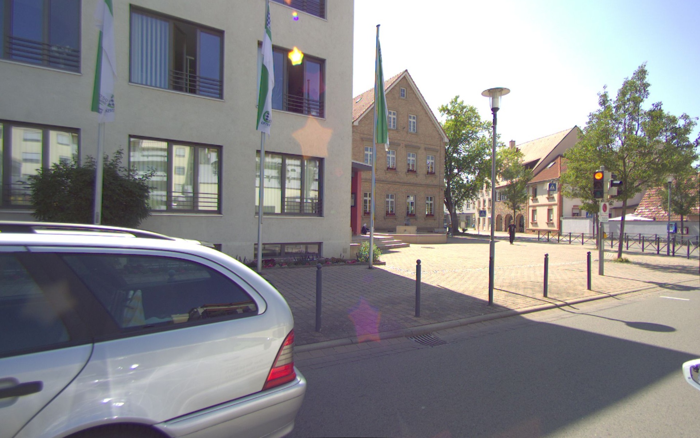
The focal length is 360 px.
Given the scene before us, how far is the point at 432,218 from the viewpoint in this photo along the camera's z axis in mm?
37337

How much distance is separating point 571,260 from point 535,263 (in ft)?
8.21

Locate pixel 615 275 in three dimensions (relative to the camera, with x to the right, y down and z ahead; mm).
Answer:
(7590, 1503, 10368)

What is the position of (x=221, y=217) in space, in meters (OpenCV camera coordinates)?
(-3.87, -0.13, 10.58)

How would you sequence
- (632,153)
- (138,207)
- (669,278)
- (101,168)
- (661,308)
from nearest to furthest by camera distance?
(661,308) < (101,168) < (138,207) < (669,278) < (632,153)

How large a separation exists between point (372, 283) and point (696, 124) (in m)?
14.3

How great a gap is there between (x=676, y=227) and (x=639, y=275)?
2816 cm

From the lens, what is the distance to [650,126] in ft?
44.4

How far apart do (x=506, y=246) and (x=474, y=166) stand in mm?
22580

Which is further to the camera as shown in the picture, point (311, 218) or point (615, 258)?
point (615, 258)

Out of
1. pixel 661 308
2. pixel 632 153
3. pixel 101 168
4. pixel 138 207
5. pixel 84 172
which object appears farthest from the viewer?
pixel 632 153

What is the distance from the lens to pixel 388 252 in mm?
15000

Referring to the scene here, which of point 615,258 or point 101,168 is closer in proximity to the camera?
point 101,168

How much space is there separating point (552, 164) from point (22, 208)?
54.7 meters

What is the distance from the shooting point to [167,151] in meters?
9.94

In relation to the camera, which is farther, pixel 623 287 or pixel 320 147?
pixel 320 147

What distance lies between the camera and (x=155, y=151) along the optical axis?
33.0ft

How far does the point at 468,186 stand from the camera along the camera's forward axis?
44137mm

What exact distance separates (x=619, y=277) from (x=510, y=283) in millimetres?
4011

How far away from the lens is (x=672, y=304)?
6.96 meters

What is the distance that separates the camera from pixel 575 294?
7.83 m

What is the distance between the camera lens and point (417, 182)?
36128 millimetres

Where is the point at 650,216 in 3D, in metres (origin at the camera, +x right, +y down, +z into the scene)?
(28.17, -0.45, 33.99)
